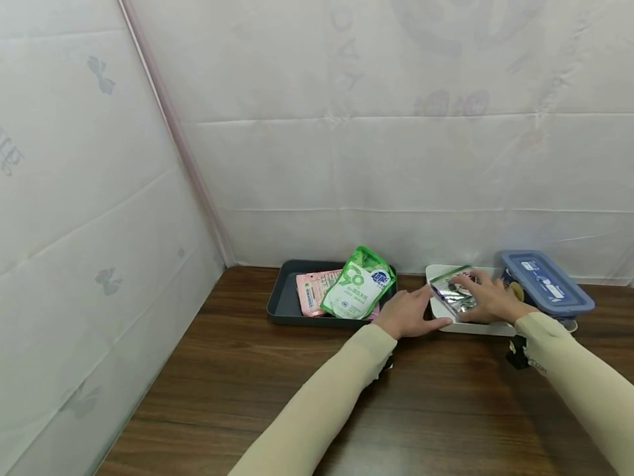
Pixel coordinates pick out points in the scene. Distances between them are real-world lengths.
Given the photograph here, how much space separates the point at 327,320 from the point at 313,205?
26.2 centimetres

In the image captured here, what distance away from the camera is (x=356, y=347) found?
18.01 inches

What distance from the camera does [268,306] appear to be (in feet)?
2.166

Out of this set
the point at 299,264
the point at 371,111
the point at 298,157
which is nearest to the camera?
the point at 371,111

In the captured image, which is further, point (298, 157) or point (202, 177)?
point (202, 177)

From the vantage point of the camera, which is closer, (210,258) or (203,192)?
(203,192)

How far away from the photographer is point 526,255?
25.03 inches

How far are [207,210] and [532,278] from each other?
0.695 metres

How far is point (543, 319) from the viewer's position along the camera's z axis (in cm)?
43.3

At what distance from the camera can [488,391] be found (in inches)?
19.50

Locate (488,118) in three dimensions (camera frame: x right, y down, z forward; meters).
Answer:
(0.276, -0.214, 0.478)

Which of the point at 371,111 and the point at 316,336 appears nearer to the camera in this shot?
the point at 371,111

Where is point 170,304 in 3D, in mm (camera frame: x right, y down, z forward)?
(-268, 135, 596)

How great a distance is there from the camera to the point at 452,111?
0.474 metres

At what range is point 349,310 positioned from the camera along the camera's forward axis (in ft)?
2.019

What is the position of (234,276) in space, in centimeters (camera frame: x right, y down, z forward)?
(-20.0, 10.4, 77.9)

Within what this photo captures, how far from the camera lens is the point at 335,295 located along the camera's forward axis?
624 millimetres

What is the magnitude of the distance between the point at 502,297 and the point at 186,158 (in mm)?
645

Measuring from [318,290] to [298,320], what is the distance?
79 mm

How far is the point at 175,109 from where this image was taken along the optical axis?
1.771 feet

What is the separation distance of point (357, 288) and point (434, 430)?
28.6 centimetres

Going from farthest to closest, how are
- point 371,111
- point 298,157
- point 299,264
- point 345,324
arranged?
point 299,264
point 345,324
point 298,157
point 371,111

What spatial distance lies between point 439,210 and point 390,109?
248 millimetres
